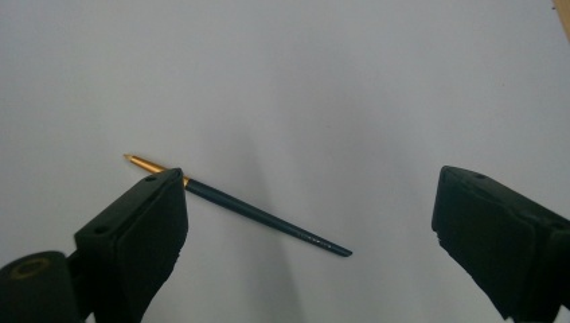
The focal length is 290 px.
Estimate the camera's range to the spot at pixel (350,187).
[1] 34.7 centimeters
[2] 110.2 centimeters
[3] 61.8 centimeters
[4] 19.5 centimeters

[4] 19.5 centimeters

Estimate the camera's range to the spot at pixel (383,112).
[1] 39.2 centimeters
[2] 20.8 centimeters
[3] 11.0 centimeters

[2] 20.8 centimeters

Estimate the camera's range to the pen seen at (262,216).
[1] 17.7 centimeters
[2] 37.3 centimeters

[1] 17.7 centimeters

